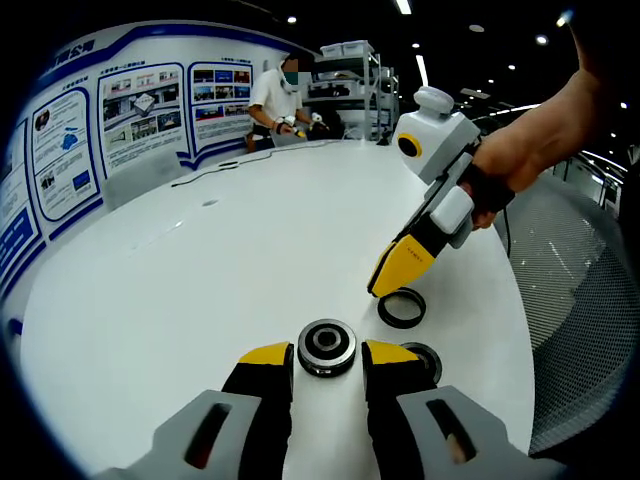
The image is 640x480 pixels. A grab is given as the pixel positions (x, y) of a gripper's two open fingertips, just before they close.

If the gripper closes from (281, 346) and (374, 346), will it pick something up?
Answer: Yes

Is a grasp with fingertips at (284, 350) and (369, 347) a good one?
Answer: Yes

